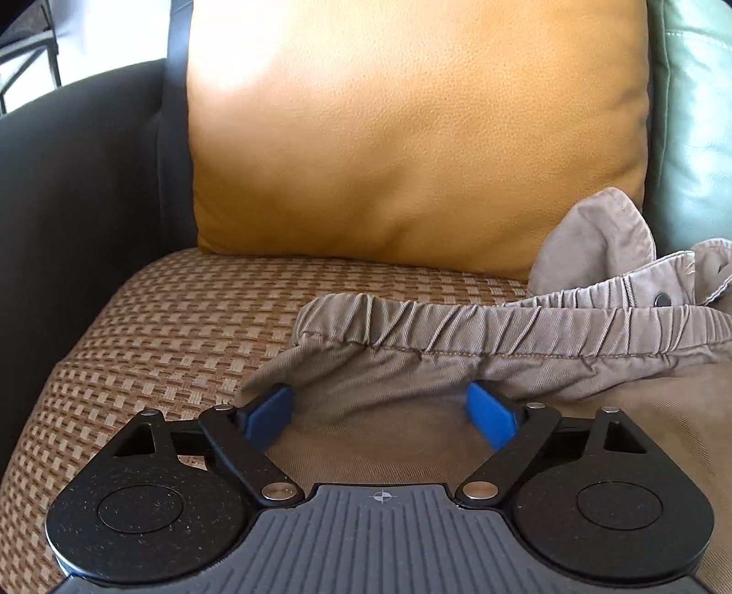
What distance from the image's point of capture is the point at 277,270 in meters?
0.298

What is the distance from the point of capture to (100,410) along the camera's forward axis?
17.9cm

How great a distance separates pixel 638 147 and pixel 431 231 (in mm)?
199

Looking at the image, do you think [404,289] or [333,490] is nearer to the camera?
[333,490]

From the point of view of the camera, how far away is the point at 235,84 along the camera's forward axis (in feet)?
0.750

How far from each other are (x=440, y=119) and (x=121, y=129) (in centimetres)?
35.0

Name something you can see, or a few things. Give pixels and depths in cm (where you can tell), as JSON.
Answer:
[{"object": "elastic waistband", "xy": [481, 327]}, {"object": "woven sofa seat", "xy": [183, 329], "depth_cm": 24.2}, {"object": "orange leather cushion", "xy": [412, 137], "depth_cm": 22.2}, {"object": "dark armrest", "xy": [78, 206]}]

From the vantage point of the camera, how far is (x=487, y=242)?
0.256 m

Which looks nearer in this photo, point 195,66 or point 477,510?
point 477,510

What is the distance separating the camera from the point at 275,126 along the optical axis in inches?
9.59

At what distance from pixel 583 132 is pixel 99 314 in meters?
0.453

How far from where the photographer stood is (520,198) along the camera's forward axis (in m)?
0.226

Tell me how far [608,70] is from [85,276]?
48.8 cm

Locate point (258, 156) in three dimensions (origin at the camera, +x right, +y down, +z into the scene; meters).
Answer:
(-0.102, -0.133, 0.262)

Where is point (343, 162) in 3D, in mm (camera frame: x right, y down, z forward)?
(-26, -114, 248)

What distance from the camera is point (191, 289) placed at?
0.284 metres

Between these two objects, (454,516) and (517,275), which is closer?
(454,516)

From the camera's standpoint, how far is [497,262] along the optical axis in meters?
0.267
